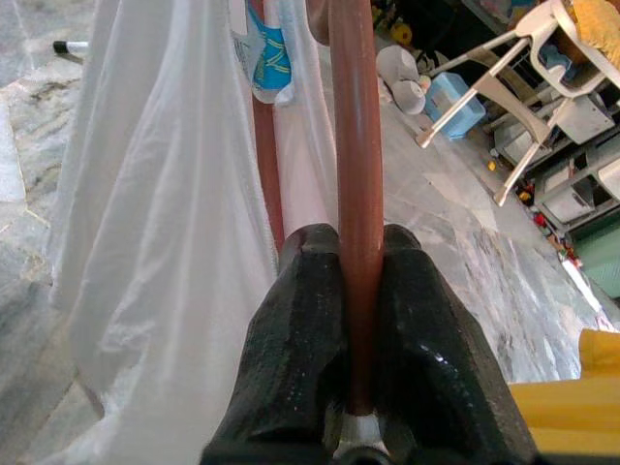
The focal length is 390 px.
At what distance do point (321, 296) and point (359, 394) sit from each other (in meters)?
0.022

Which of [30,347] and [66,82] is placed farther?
[66,82]

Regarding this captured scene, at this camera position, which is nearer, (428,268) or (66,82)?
(428,268)

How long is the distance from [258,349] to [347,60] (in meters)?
0.050

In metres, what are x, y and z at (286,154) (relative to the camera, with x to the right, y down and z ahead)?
(-0.009, -0.027, 0.150)

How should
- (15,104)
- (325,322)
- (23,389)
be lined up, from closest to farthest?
(325,322), (23,389), (15,104)

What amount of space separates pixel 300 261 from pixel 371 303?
0.014 metres

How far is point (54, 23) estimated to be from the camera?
40.50 inches

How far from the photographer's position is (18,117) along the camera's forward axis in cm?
84.7

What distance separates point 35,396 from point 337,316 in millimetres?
783

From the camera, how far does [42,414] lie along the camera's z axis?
2.087 ft

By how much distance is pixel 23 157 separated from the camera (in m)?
0.813

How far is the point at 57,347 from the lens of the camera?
0.690 m

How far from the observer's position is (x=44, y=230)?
76.9 cm

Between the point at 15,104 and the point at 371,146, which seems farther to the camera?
the point at 15,104

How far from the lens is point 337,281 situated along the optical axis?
6.7cm

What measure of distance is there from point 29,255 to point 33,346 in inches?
6.81

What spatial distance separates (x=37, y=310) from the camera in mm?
702

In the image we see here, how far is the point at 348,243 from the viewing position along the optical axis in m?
0.068

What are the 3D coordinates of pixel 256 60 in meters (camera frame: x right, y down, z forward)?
(-0.021, -0.064, 0.153)

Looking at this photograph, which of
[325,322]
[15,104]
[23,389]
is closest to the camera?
[325,322]

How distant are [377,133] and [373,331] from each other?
34 millimetres

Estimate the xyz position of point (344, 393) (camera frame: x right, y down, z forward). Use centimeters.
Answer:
(0.6, 2.8, 6.5)
